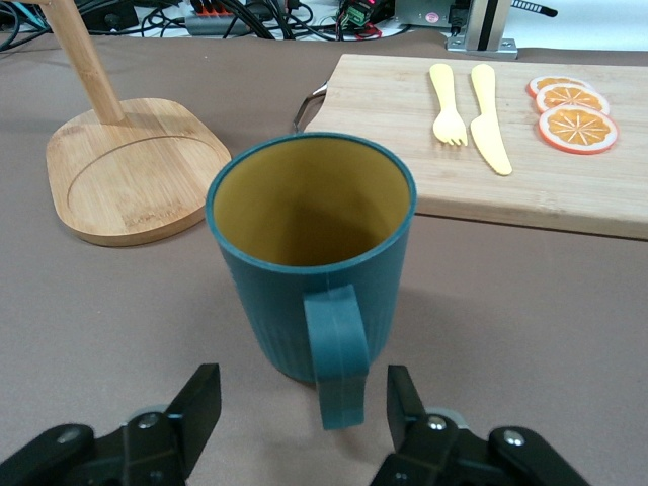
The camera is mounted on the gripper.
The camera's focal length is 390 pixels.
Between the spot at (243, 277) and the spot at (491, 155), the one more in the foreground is the spot at (243, 277).
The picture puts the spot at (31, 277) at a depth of 25.9cm.
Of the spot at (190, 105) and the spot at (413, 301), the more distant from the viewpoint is the spot at (190, 105).
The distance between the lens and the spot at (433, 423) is 11.0cm.
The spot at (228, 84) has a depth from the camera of 44.8cm.
